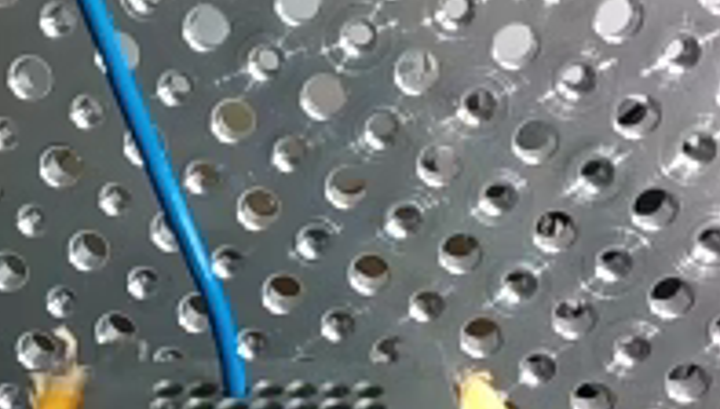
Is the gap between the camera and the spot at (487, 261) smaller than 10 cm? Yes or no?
no
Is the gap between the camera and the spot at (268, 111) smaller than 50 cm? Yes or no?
yes
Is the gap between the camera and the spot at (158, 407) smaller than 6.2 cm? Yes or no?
no
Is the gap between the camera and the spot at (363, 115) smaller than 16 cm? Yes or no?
no
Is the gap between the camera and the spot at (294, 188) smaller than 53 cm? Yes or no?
yes
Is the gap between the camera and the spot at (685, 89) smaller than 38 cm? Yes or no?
yes
